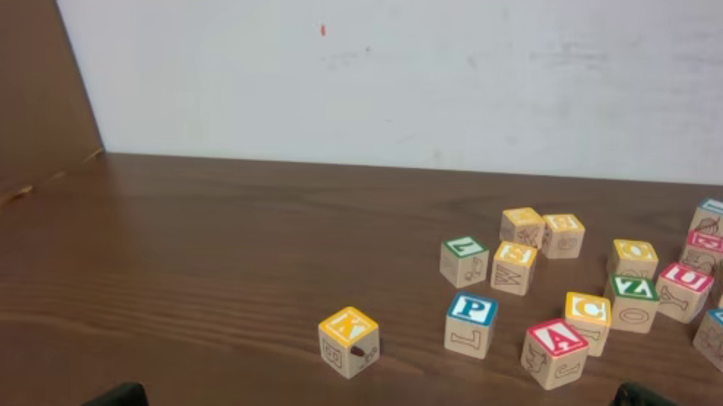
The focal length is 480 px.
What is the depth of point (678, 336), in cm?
34.5
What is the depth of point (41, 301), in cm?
39.8
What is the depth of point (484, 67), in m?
0.547
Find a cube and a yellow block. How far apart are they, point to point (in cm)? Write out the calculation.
Cube: pixel (555, 346), depth ≈ 29.6 cm
Yellow block: pixel (348, 324), depth ≈ 31.8 cm
Offset across the image ≈ 13.1 cm
Depth offset = 31.8 - 29.6 = 2.2 cm
Straight-line distance = √(offset across the image² + depth offset²) = √(13.1² + 2.2²) = 13.3 cm
